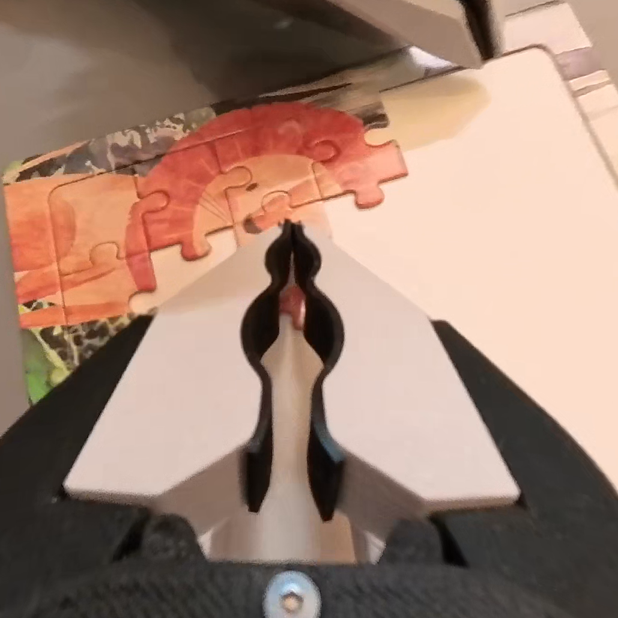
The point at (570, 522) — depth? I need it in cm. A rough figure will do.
6

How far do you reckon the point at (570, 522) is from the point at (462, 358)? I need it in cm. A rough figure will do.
3

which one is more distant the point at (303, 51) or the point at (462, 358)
point at (303, 51)

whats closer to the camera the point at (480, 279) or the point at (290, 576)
point at (290, 576)

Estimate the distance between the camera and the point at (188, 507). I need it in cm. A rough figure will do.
7

